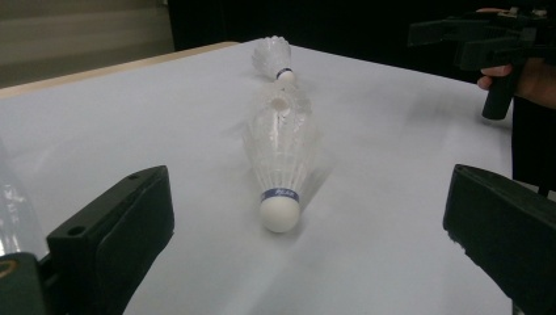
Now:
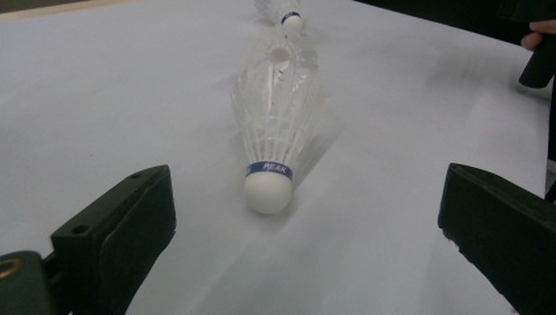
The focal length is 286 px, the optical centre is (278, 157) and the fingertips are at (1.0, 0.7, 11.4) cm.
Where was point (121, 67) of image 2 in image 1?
[143, 121]
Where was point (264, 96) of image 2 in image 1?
[271, 137]
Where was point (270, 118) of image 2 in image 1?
[278, 154]
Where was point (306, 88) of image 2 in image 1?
[304, 129]
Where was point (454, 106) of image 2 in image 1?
[430, 138]
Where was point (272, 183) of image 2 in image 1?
[283, 205]
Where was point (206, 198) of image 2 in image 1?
[227, 223]
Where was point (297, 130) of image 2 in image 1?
[300, 163]
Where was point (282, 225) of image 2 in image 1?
[293, 241]
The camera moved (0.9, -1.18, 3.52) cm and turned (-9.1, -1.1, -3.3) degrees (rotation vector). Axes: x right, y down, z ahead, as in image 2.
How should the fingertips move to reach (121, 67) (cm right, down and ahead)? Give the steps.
Same point in image 1: (143, 121)
Lens distortion: small
Without the rotation = (143, 121) rotated by (9.1, 1.1, 3.3) degrees = (149, 66)
Shift in x = 149 − 121 = 28 px
Pixels from centre = 149 − 278 = -129 px
Depth = (focal length × move right − pixels from centre × move ahead) / shift = (286 × 0.9 − (-129) × 3.52) / 28 = (257.4 − (-454.08)) / 28 = 711.48 / 28 = 25.4 cm
Right of the camera ≈ -14.1 cm
Down from the camera ≈ -8.1 cm
Offset = (right, down, depth) − fingertips = (-14.1, -8.1, 25.4) − (1.0, 0.7, 11.4) = (-15.1, -8.8, 14.0) cm
If I closed now, would that point be between the fingertips? no
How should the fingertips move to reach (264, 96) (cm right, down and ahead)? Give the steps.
Same point in image 1: (271, 137)
Lens distortion: small
Without the rotation = (271, 137) rotated by (9.1, 1.1, 3.3) degrees = (279, 90)
Shift in x = 279 − 264 = 15 px
Pixels from centre = 279 − 278 = 1 px
Depth = (focal length × move right − pixels from centre × move ahead) / shift = (286 × 0.9 − 1 × 3.52) / 15 = (257.4 − 3.52) / 15 = 253.88 / 15 = 16.9 cm
Right of the camera = (x − centre x) × depth / focal length = (264 − 278) × 16.9 / 286 = -0.8 cm
Down from the camera = (y − centre y) × depth / focal length = (96 − 157) × 16.9 / 286 = -3.6 cm
Offset = (right, down, depth) − fingertips = (-0.8, -3.6, 16.9) − (1.0, 0.7, 11.4) = (-1.8, -4.3, 5.5) cm
If I closed now, would that point be between the fingertips? no
